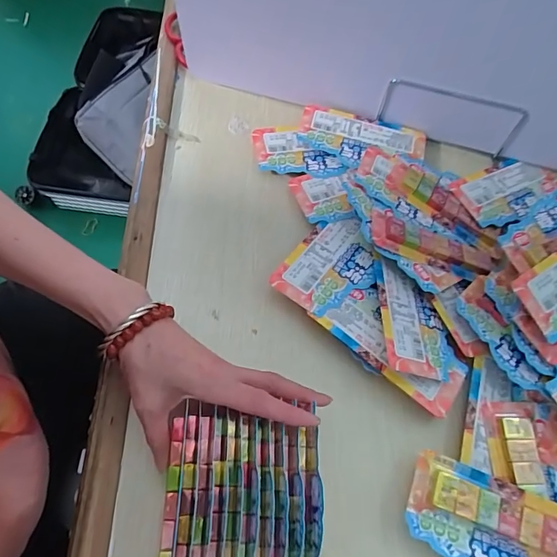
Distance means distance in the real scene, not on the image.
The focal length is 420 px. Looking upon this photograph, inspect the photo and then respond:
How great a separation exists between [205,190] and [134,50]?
0.925 metres

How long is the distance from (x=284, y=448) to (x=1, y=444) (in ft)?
0.608

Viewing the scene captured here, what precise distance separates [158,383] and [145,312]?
5.2 cm

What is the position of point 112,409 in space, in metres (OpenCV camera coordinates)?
(-0.133, 0.105, 0.340)

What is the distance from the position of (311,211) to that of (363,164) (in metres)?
0.076

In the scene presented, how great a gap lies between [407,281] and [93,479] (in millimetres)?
318

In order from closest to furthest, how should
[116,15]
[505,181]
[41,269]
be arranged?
[41,269] → [505,181] → [116,15]

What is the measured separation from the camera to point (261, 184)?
0.473 m

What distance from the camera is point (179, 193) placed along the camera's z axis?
472 mm

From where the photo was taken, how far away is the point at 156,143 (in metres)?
0.478

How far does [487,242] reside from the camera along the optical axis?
44.9 cm

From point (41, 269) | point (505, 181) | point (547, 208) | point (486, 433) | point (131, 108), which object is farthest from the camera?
point (131, 108)

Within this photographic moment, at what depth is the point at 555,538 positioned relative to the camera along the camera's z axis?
318mm

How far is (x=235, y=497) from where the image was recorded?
30.7 cm

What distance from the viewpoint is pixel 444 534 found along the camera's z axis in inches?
12.59

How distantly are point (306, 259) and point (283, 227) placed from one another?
0.156ft

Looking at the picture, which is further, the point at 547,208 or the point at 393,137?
the point at 393,137

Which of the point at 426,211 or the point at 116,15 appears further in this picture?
the point at 116,15

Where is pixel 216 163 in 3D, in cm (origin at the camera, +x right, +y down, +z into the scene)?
(-7.0, -13.1, 48.4)

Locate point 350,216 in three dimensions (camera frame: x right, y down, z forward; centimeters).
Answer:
(7.6, -6.5, 44.5)

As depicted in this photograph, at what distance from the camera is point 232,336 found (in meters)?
0.399

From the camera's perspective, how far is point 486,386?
38.0 centimetres

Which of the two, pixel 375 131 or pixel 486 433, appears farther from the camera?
pixel 375 131
